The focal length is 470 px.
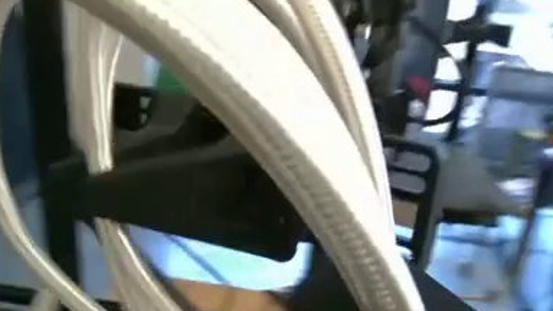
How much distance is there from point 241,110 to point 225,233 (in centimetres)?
13.1

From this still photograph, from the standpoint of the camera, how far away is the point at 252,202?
19.4 centimetres

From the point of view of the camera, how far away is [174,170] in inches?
6.74

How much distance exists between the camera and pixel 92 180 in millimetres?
152

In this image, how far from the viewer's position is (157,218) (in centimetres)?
16.9

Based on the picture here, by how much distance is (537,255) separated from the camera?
285.3 centimetres

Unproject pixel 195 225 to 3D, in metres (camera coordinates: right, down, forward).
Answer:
(-0.030, 0.027, 0.179)

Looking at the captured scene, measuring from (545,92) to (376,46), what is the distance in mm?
3148

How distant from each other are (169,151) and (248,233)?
0.159 ft

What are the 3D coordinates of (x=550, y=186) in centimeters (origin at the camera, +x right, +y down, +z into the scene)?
(155.0, 16.9, 245.8)

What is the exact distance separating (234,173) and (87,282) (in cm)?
60.6

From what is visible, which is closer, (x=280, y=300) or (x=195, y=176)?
(x=195, y=176)

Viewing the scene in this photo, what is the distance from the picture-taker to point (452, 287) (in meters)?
2.46

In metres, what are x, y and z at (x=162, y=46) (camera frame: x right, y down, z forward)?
(-0.015, -0.014, 0.064)

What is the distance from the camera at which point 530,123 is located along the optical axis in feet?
9.75

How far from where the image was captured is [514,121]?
117.89 inches

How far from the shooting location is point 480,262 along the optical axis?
2750mm

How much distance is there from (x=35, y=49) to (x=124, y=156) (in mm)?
482

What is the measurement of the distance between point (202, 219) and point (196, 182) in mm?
15
